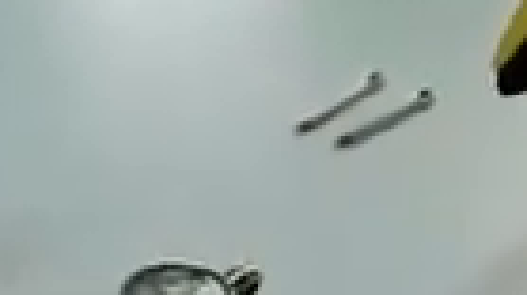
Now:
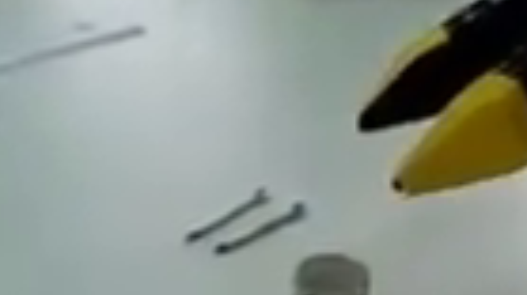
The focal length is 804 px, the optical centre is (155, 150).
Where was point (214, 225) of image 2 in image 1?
[327, 114]
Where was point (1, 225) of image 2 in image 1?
[53, 115]
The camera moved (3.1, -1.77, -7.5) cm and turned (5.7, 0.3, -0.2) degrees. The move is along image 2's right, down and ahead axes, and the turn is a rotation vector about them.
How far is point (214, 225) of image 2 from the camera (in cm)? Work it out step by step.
In image 1: (327, 114)
Lens distortion: small
Corrected for the turn = (327, 114) rotated by (-5.7, -0.3, 0.2) degrees = (323, 195)
Disparity in x = 323 - 214 = 109 px
Pixels from centre = 323 - 155 = 168 px
Depth = (focal length * move right - pixels from centre * move ahead) / disparity = (804 * 3.1 - 168 * (-7.5)) / 109 = (2492.4 - (-1260)) / 109 = 3752.4 / 109 = 34.4 cm
